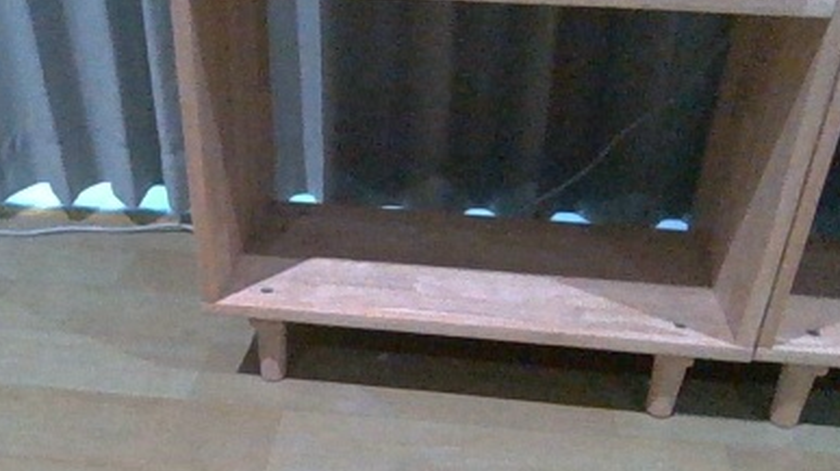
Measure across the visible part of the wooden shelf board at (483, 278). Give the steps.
Physical size ≈ 55.6 cm
Opposite edges: (241, 259), (715, 297)
Size in the image = √((715 - 241)² + (297 - 259)²) = 476 px
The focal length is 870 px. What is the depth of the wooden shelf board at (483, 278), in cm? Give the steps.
Distance from the camera = focal length · physical size / size in the image = 870 · 55.6 / 476 = 101.6 cm
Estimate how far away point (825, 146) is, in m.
0.789
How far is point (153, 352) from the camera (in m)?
1.068
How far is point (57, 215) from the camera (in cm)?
132.8
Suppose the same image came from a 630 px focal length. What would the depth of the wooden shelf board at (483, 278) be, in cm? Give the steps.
Distance from the camera = focal length · physical size / size in the image = 630 · 55.6 / 476 = 73.6 cm
